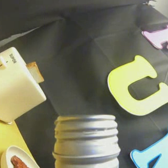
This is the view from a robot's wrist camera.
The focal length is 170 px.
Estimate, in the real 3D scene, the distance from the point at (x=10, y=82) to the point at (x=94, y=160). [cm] Straight line: 33.8 cm.
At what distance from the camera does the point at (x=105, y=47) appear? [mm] Somewhere near 917 mm.
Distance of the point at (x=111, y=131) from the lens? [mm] Estimated at 76 mm.
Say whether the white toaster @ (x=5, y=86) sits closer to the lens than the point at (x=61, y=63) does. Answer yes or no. Yes.
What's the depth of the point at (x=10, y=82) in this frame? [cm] About 35.7 cm from the camera.
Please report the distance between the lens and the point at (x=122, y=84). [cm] Roughly 77.7 cm from the viewpoint.
